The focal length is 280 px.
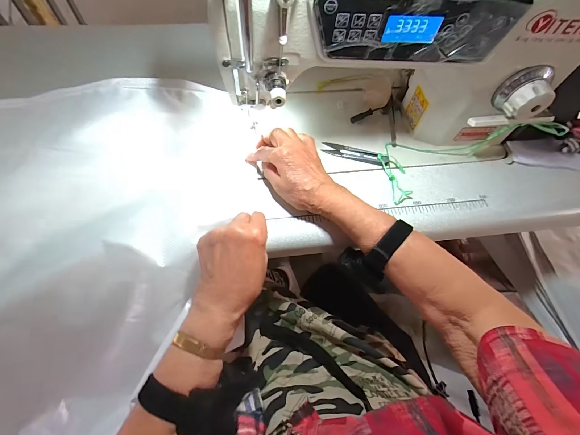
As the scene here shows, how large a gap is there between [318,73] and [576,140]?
397 mm

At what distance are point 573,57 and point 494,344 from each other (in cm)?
34.3

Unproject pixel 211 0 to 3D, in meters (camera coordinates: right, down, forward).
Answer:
(-0.069, -0.191, 0.248)

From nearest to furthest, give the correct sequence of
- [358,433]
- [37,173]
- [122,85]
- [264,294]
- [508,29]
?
1. [358,433]
2. [508,29]
3. [37,173]
4. [122,85]
5. [264,294]

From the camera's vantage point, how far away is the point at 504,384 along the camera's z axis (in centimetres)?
21.9

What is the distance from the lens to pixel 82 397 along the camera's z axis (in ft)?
1.133

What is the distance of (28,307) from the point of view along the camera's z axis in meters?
0.291

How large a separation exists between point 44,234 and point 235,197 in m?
0.210

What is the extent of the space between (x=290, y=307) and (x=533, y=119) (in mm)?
434

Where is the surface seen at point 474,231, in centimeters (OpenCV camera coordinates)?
(25.4, 1.9, 38.7)

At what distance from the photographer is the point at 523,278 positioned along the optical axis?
54.5cm

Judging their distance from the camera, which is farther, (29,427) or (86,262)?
(29,427)

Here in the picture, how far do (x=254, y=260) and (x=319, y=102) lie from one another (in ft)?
1.038

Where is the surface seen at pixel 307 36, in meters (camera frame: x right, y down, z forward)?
(0.018, -0.180, 0.281)

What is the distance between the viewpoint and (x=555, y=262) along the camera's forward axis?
495 mm

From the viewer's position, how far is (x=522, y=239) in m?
0.521

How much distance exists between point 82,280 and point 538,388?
40.6 centimetres

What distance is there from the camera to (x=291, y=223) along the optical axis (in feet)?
1.207

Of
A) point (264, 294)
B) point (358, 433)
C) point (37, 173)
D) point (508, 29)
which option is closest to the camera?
point (358, 433)

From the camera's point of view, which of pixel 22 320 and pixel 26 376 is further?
pixel 26 376

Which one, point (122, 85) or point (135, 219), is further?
point (122, 85)

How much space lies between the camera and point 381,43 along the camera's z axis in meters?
0.287

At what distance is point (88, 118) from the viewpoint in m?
0.346
